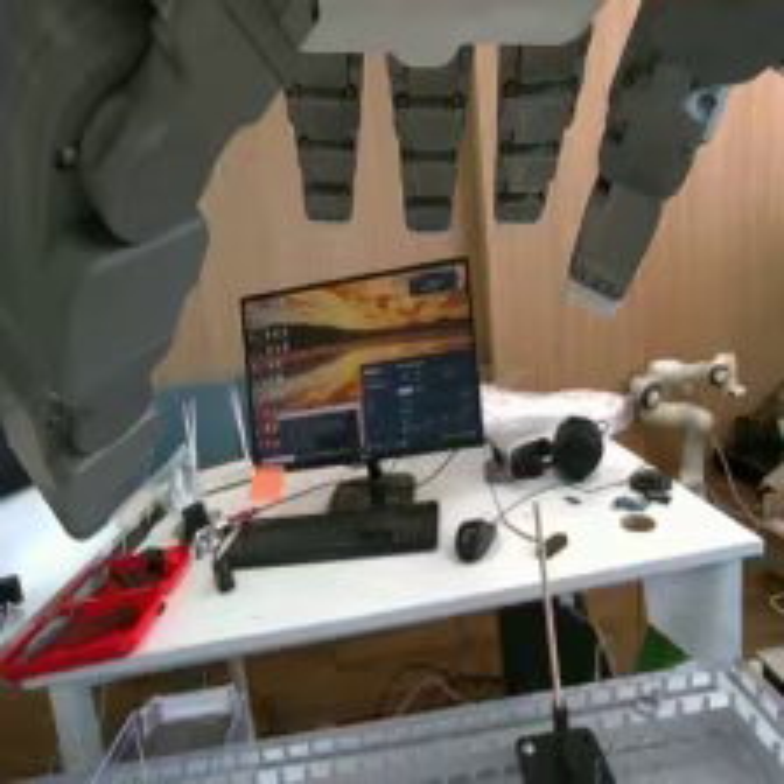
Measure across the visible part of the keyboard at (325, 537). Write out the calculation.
Physical size ≈ 41.8 cm
Edges: (228, 547), (437, 526)
Size in pixels = √((437 − 228)² + (547 − 526)²) = 210 px
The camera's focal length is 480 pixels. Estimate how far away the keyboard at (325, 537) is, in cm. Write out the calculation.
Depth = focal length × physical size / size in pixels = 480 × 41.8 / 210 = 95.5 cm
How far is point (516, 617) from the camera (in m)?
1.075
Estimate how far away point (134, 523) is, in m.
1.216
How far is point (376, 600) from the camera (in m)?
0.762
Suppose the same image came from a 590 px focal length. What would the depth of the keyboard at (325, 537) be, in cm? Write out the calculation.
Depth = focal length × physical size / size in pixels = 590 × 41.8 / 210 = 117.4 cm
